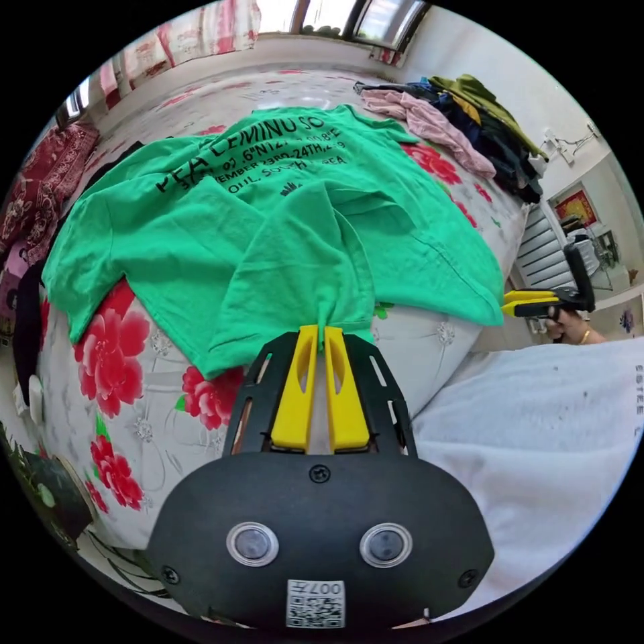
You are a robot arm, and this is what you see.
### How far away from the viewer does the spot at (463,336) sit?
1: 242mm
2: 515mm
1: 242mm

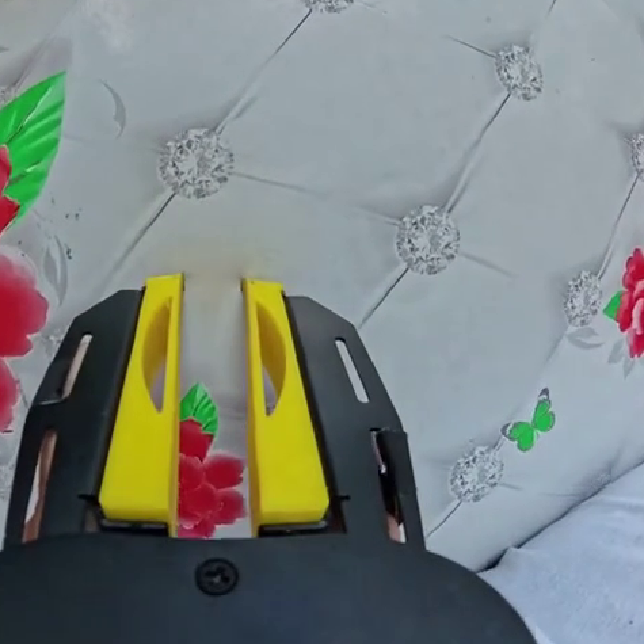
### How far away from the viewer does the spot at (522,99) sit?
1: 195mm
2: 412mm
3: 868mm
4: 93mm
1: 195mm

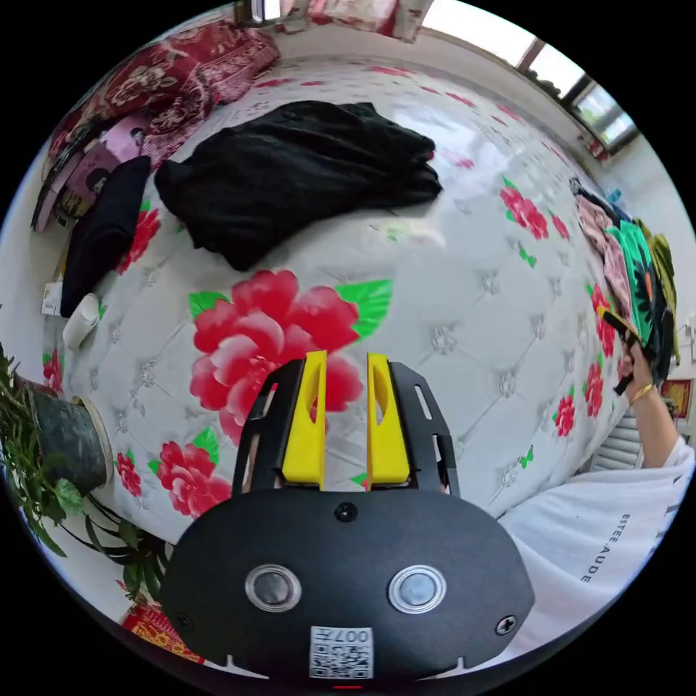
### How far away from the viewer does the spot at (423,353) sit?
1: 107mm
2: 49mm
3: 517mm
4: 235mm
4: 235mm

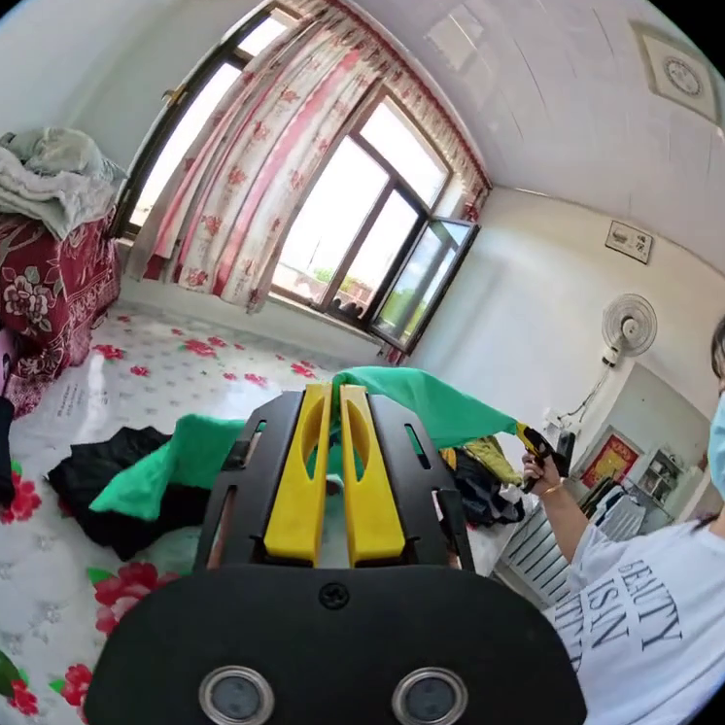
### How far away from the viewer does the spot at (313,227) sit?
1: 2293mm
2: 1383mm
1: 2293mm

